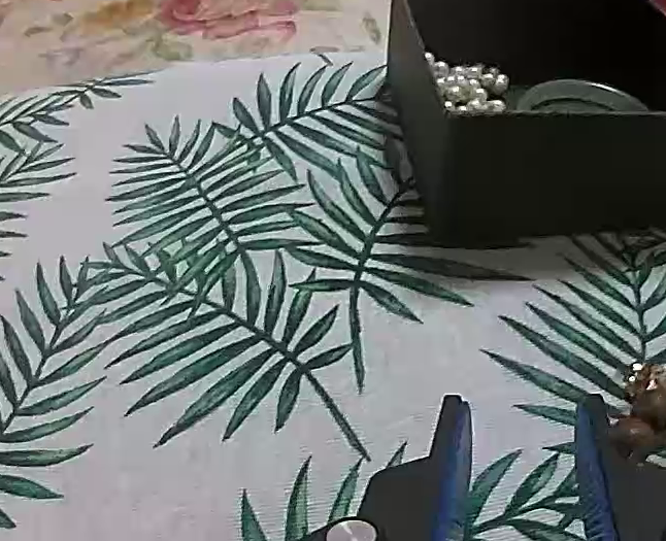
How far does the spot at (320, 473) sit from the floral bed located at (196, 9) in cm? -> around 105.8 cm
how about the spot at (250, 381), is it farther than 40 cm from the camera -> no
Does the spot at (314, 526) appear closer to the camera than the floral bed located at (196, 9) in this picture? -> yes
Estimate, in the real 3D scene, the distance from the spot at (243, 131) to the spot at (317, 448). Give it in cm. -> around 15.7 cm
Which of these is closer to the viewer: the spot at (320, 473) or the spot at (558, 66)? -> the spot at (320, 473)
